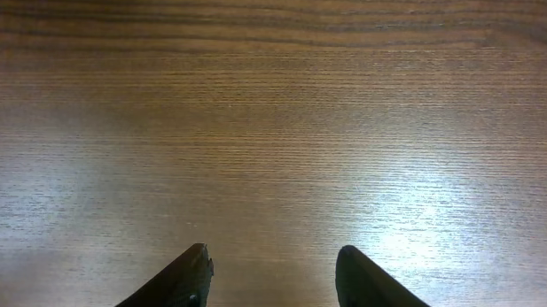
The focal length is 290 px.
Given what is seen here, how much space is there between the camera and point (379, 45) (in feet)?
0.651

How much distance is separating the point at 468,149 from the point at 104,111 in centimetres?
28.1

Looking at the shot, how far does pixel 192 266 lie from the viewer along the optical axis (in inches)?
3.13

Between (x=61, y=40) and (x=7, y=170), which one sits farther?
(x=7, y=170)

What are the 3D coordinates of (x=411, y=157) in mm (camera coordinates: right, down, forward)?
(107, 3, 222)

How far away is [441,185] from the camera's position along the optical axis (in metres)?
0.228

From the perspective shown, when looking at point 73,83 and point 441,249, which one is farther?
point 441,249

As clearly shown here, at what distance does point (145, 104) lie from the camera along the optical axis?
0.217m

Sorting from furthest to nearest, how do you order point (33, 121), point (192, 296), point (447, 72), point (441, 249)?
point (441, 249) → point (33, 121) → point (447, 72) → point (192, 296)

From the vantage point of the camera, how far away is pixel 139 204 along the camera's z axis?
0.243m

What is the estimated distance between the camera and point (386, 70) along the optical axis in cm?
20.3

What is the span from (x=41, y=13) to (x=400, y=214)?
0.309 m

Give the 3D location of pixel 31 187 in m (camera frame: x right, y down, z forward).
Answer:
(-0.206, 0.029, 0.242)

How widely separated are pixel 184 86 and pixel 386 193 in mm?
178

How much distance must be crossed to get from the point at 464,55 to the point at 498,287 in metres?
0.209

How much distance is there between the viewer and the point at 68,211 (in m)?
0.248

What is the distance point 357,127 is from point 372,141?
1.7 cm

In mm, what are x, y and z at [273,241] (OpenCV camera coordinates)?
(0, 76, 249)

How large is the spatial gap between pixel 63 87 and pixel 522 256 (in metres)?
0.398

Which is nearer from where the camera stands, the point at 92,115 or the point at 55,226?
the point at 92,115

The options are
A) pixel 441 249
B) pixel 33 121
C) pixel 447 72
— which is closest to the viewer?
pixel 447 72

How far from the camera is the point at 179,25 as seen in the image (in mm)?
199

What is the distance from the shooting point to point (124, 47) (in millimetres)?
205
